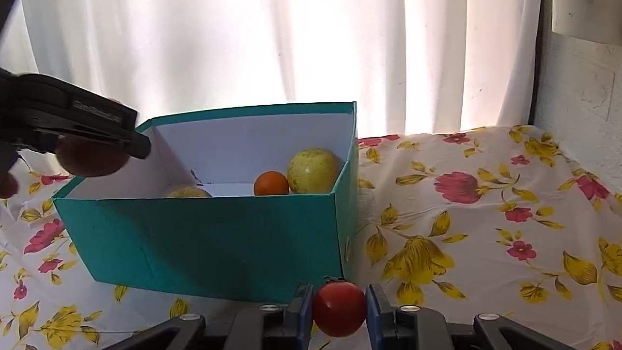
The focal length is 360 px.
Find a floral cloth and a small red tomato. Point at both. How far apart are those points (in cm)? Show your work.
Floral cloth: pixel (501, 247), depth ≈ 33.8 cm
Small red tomato: pixel (338, 308), depth ≈ 11.8 cm
Offset across the image ≈ 16.6 cm
Depth offset = 33.8 − 11.8 = 22.0 cm
Straight-line distance = √(offset across the image² + depth offset²) = √(16.6² + 22.0²) = 27.6 cm
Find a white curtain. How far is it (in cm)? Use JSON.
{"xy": [260, 1], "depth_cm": 43.8}
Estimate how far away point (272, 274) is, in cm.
28.0
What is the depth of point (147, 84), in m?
0.49
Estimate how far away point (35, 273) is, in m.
0.34
